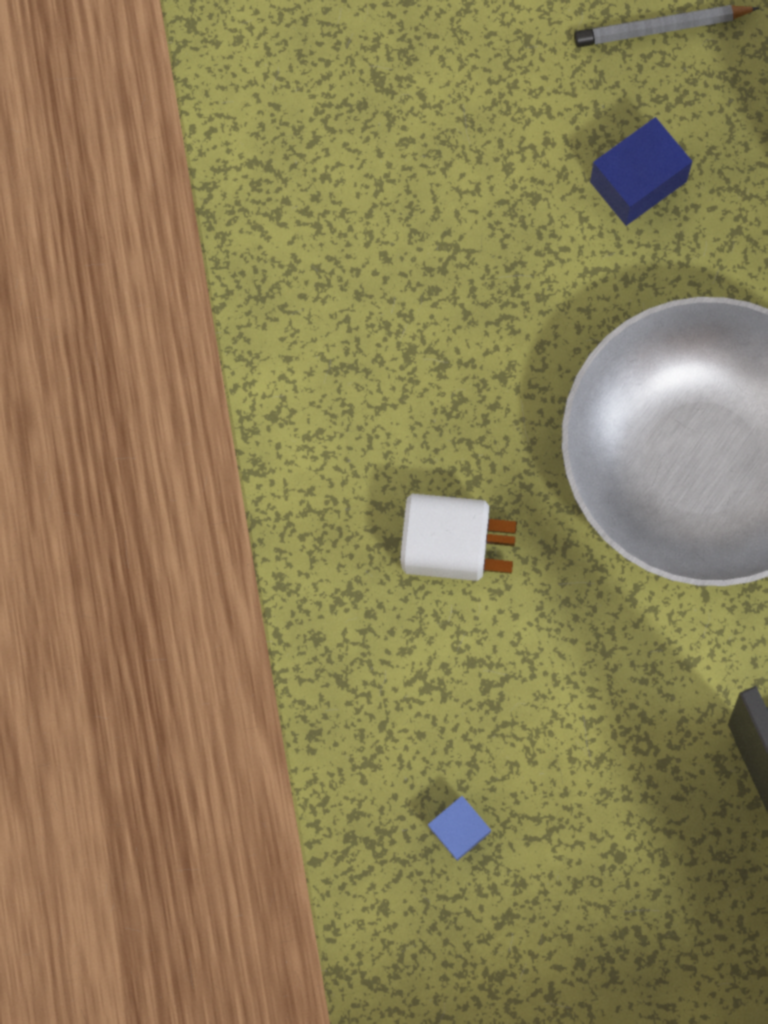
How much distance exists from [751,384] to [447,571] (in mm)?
200

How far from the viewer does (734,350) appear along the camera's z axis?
1167mm

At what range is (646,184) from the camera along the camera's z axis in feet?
3.847

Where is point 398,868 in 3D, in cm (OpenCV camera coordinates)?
(0.8, 18.9, 113.3)

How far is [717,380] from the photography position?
1175 mm

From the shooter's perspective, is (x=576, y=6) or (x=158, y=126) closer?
(x=576, y=6)

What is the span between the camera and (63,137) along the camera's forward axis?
2.140 meters

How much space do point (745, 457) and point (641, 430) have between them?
5.9cm

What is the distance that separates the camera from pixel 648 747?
3.743 ft

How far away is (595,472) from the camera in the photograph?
1.155m

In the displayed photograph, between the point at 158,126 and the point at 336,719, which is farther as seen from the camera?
the point at 158,126

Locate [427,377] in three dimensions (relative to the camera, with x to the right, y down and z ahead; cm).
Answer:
(2.4, -7.5, 118.8)

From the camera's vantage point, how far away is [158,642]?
2030 mm

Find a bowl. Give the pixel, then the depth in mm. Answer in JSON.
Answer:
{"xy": [677, 440], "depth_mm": 1171}

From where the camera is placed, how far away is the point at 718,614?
3.786ft

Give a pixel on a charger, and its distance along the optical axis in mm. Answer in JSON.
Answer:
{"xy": [452, 538], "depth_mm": 1125}

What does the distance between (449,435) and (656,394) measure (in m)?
0.116

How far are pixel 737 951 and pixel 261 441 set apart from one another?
37.6 centimetres
